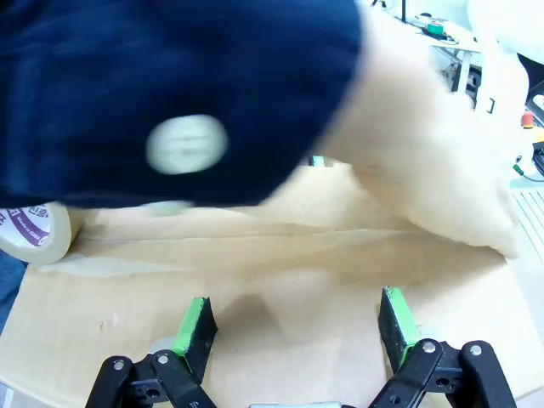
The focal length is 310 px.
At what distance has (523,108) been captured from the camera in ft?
1.548

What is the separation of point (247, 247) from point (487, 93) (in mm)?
580

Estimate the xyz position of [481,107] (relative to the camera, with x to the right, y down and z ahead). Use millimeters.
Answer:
(448, -216, 529)

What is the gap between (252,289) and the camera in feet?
0.896

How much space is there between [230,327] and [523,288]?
300 mm

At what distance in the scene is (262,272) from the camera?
0.287 m

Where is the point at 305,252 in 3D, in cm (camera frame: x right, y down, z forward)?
(3.3, 4.3, 30.0)

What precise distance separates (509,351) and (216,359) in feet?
0.859

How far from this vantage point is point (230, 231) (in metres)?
0.326

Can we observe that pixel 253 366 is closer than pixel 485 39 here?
Yes

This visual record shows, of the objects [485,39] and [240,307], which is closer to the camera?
[240,307]

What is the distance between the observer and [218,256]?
1.004 feet

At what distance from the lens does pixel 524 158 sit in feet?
1.777

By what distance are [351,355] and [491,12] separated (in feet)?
2.069

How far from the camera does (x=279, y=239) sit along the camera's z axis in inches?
12.41

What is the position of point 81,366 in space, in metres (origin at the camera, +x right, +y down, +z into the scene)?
(-0.171, 0.142, 0.213)

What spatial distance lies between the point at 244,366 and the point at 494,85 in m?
0.651

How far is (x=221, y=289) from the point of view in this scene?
0.907ft

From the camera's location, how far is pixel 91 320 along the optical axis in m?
0.247

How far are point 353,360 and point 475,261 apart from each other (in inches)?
6.65

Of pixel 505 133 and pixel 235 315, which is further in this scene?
pixel 505 133
